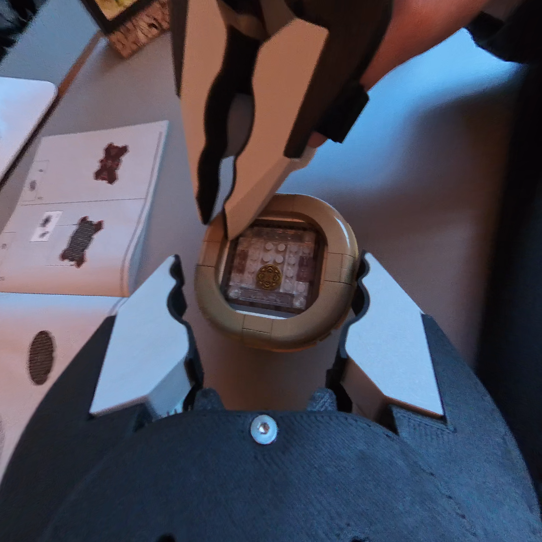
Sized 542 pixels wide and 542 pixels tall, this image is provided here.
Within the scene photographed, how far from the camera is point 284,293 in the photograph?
133mm

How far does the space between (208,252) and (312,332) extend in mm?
79

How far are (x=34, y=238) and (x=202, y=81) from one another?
260 millimetres

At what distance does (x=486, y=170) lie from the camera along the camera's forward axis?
0.573 feet

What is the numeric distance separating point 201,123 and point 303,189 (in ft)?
0.35

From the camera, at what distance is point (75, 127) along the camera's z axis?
28.1cm

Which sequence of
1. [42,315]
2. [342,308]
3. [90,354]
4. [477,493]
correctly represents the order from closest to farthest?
1. [477,493]
2. [90,354]
3. [342,308]
4. [42,315]

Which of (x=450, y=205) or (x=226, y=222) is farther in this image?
(x=450, y=205)

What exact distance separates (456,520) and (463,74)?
0.994 ft

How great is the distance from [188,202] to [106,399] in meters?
0.19

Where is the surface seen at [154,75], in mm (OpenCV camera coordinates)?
(-143, -240, 280)

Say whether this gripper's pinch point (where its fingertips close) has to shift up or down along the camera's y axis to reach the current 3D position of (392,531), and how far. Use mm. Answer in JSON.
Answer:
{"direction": "down", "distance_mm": 57}

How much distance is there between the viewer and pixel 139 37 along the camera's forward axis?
0.29 metres

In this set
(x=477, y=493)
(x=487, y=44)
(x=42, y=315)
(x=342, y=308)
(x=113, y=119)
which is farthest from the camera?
(x=113, y=119)

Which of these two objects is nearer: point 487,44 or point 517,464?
point 517,464

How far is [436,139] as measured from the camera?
0.19 metres

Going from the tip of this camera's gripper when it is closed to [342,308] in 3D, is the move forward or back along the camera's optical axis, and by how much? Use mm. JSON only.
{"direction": "back", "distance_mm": 34}

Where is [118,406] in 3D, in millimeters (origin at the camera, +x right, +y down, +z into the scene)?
(-39, 35, 58)

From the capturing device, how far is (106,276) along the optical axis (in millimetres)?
207

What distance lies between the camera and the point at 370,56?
7.7 centimetres

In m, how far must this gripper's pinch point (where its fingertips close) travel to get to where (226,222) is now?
0.04

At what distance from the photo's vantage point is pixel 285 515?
39mm

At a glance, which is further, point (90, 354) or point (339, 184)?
point (339, 184)

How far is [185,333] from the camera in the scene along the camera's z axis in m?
0.08

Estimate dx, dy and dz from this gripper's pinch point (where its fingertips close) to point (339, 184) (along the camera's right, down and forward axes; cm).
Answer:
(5.9, -6.0, 4.2)

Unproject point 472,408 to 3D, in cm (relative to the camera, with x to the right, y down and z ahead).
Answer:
(5.1, 3.4, 5.7)

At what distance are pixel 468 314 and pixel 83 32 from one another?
0.59 metres
